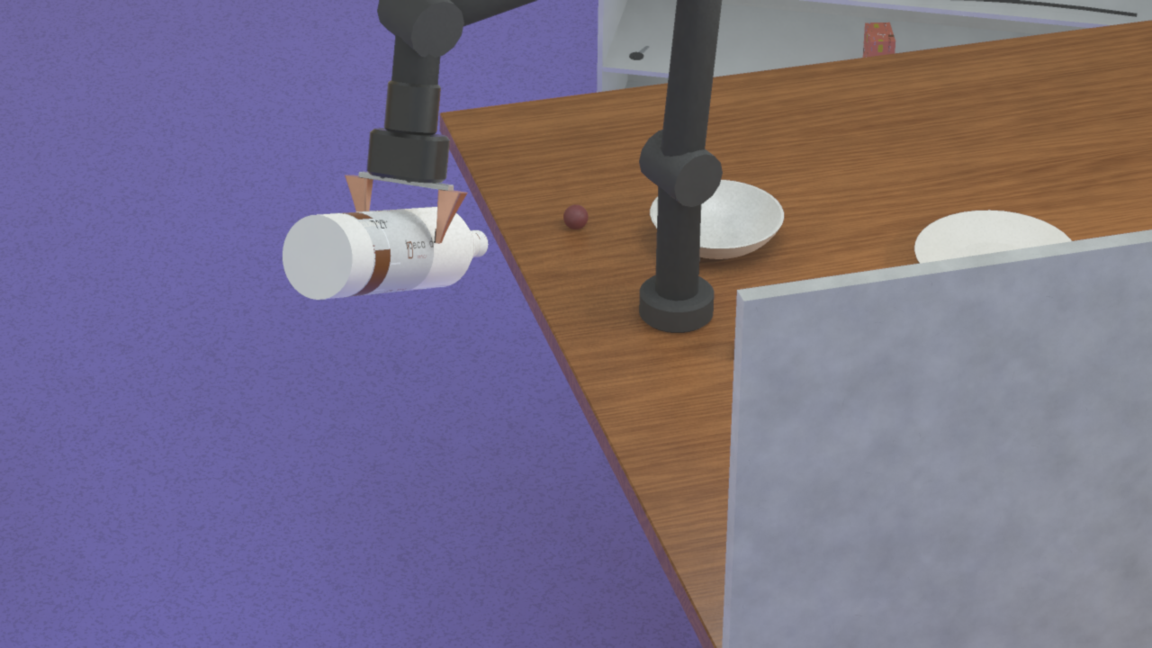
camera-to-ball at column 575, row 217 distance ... 4.22 m
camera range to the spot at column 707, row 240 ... 4.21 m
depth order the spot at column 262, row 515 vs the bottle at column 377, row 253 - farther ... The spot at column 262, row 515
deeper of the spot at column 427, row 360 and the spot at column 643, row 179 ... The spot at column 427, row 360
